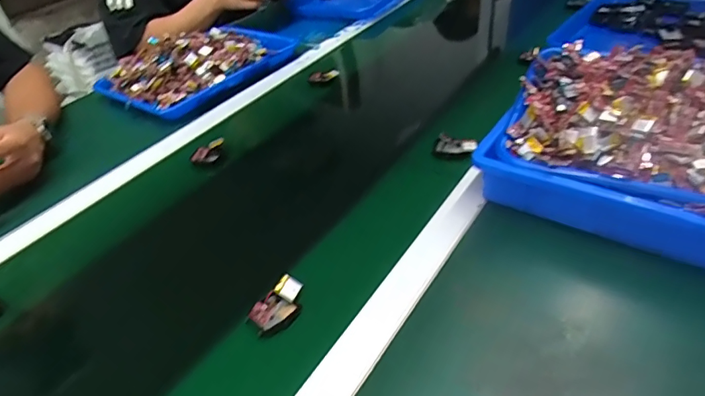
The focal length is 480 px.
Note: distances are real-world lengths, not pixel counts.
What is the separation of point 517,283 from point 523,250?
3.6 cm

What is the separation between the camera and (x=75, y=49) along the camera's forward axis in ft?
6.66

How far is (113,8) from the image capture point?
106.3 cm

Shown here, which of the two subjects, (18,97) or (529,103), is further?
(18,97)

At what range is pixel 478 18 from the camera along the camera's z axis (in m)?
1.69

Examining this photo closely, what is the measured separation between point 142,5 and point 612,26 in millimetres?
963

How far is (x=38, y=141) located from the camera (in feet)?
2.23

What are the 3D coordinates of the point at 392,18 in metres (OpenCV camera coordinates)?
(0.110, -0.490, 1.321)

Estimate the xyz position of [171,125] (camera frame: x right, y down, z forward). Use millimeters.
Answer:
(-298, -119, 798)

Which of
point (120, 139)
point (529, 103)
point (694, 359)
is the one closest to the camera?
point (694, 359)

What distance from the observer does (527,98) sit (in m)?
0.56

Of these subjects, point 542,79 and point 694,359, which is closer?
point 694,359

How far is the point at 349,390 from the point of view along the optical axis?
2.190 feet

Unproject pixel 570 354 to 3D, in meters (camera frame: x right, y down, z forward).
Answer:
(0.179, 0.129, 0.399)

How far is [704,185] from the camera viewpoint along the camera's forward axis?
0.46 meters

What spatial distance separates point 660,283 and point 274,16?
930 mm

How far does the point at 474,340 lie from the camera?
516 mm

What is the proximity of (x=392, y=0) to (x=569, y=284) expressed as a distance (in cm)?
88.0

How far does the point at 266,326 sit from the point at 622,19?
869mm

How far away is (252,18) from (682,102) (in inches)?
35.41

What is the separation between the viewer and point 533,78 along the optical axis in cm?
59.1

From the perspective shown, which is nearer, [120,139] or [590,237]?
[590,237]

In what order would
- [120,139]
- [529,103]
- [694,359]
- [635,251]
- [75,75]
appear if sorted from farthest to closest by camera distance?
[75,75]
[120,139]
[529,103]
[635,251]
[694,359]
